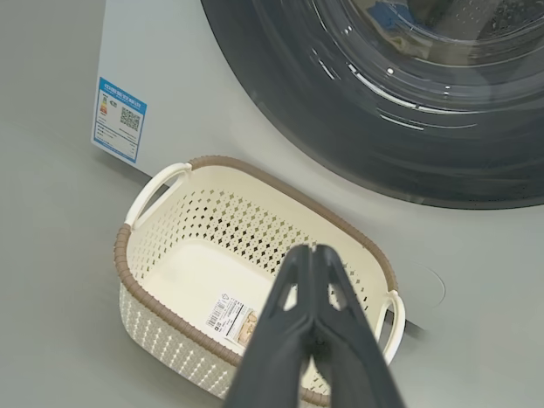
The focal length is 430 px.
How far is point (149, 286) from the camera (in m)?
0.517
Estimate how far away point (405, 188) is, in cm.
44.3
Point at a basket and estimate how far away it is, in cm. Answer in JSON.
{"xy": [202, 248], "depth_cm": 58.4}
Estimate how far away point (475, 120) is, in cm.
41.0
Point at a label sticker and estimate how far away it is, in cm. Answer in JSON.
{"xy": [120, 111], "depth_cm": 54.2}
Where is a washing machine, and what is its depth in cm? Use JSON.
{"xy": [492, 60], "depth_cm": 40.1}
